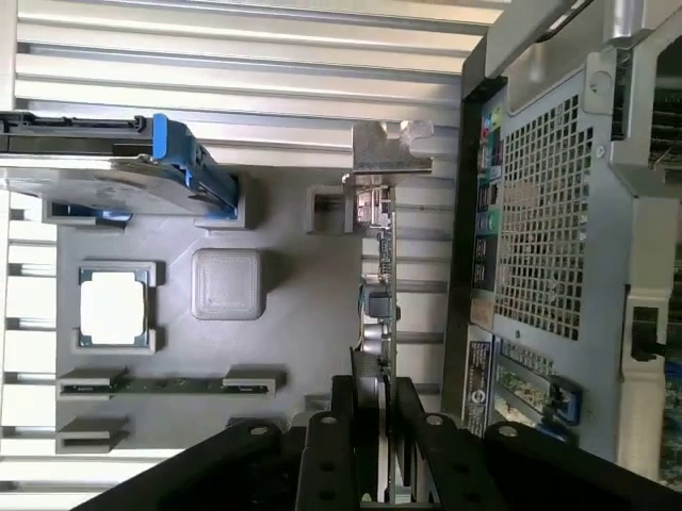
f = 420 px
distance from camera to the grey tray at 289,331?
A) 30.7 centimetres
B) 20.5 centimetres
A)
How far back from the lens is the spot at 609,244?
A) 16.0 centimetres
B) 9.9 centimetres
A)
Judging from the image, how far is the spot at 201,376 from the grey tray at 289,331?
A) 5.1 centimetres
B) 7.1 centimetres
B)
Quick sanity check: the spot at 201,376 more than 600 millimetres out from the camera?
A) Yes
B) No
B)
